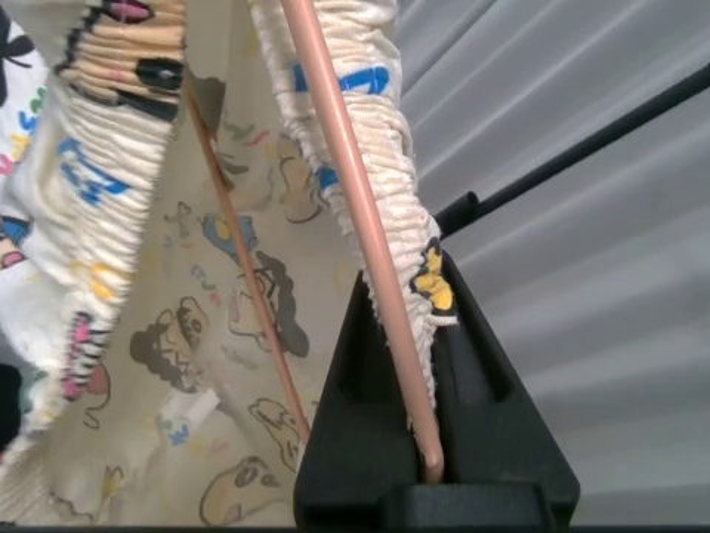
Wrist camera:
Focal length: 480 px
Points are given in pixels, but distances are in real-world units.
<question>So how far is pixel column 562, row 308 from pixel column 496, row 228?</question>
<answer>30.4 cm</answer>
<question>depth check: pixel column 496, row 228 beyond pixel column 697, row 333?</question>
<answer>Yes</answer>
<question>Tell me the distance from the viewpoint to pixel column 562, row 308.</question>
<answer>119.6 cm</answer>
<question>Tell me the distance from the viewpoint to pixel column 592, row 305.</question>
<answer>113.4 cm</answer>
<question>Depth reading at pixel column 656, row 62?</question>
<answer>105.4 cm</answer>
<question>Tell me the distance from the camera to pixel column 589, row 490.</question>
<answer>105.1 cm</answer>
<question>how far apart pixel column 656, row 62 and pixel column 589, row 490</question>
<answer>98.0 cm</answer>
